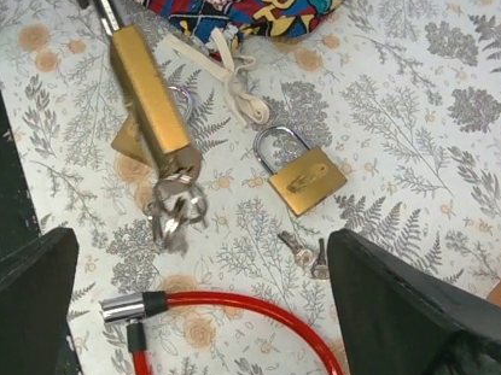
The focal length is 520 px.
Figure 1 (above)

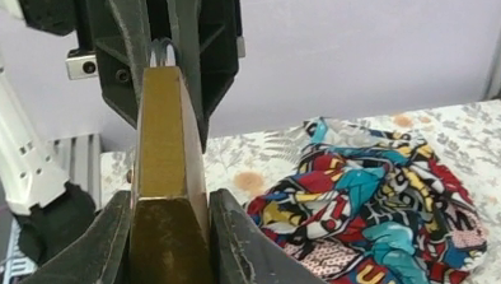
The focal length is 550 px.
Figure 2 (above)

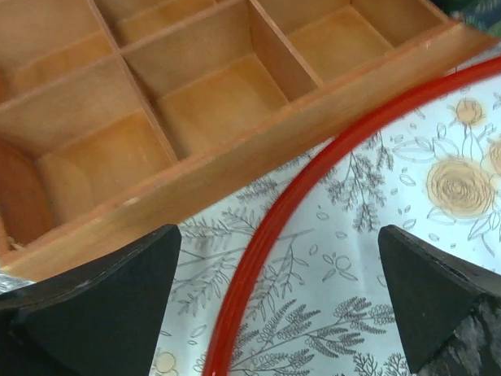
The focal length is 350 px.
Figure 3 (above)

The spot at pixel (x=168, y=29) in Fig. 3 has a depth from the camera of 21 cm.
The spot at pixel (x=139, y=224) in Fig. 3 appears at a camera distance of 19 cm.
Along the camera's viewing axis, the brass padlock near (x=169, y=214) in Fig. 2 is 9 cm out.
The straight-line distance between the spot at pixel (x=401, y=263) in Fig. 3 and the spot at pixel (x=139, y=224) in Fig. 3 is 13 cm.
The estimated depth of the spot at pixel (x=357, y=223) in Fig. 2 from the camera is 69 cm.
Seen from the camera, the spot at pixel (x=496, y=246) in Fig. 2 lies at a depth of 75 cm.
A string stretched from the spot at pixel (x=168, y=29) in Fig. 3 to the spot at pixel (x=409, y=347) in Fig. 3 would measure 20 cm.
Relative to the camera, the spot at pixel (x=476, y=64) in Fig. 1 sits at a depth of 63 cm.
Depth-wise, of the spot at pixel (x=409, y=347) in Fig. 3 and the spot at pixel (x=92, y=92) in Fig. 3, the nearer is the spot at pixel (x=409, y=347) in Fig. 3.
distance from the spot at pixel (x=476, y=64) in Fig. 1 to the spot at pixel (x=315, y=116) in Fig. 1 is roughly 21 cm
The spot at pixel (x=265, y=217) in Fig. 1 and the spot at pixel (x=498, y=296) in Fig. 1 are 23 cm apart.
